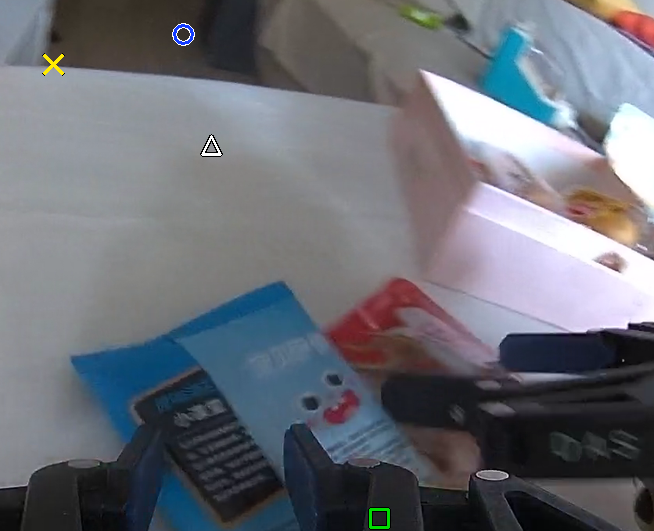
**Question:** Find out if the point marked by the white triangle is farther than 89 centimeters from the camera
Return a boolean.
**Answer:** False

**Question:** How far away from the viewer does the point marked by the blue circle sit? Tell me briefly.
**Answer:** About 218 centimeters from the camera.

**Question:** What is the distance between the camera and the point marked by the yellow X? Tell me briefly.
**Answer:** Approximately 162 centimeters.

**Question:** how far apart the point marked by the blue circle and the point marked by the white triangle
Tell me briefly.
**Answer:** Looks like 207 centimeters.

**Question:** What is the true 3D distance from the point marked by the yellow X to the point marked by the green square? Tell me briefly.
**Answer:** Approximately 188 centimeters.

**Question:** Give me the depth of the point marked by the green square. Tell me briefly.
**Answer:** Maybe 8 centimeters.

